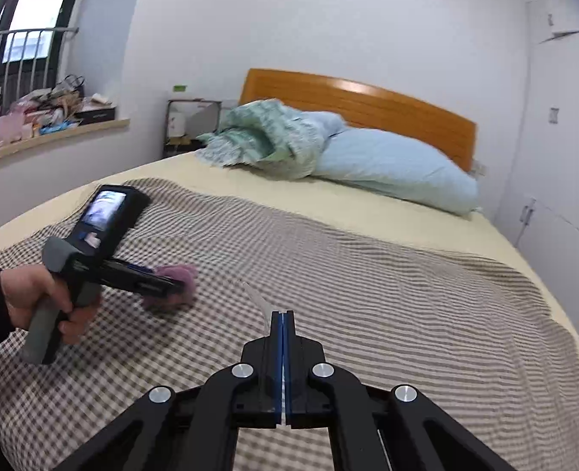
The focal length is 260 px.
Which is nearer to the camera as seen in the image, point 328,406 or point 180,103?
point 328,406

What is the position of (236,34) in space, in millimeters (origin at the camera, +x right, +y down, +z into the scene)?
(-378, -1496, 1502)

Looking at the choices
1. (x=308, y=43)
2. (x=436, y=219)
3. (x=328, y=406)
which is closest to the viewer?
(x=328, y=406)

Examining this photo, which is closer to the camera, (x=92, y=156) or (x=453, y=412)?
(x=453, y=412)

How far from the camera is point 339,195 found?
3.112 feet

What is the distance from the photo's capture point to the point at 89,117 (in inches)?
41.22

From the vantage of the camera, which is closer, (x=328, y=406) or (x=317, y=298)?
(x=328, y=406)

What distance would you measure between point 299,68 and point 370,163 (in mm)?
1014

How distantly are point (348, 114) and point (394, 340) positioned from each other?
1.53 meters

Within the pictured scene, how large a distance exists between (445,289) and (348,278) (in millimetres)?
230

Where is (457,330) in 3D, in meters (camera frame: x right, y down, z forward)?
(0.300, 0.163, 0.378)

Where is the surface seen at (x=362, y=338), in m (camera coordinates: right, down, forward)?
(0.105, 0.144, 0.342)

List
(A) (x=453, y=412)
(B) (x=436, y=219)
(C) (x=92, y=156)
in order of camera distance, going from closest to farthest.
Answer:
1. (A) (x=453, y=412)
2. (B) (x=436, y=219)
3. (C) (x=92, y=156)

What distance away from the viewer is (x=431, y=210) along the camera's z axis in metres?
1.03

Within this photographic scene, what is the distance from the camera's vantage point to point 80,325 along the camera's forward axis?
0.607 feet

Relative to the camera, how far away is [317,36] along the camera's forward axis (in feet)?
4.68

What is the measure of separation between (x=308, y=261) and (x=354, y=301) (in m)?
0.13

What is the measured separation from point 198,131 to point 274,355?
194.3 cm

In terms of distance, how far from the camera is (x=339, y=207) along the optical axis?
2.724 feet

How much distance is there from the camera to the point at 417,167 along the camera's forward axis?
1029 millimetres

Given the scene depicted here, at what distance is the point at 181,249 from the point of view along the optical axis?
447mm

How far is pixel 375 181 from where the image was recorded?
1069mm

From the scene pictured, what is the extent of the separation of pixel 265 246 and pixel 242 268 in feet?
0.32
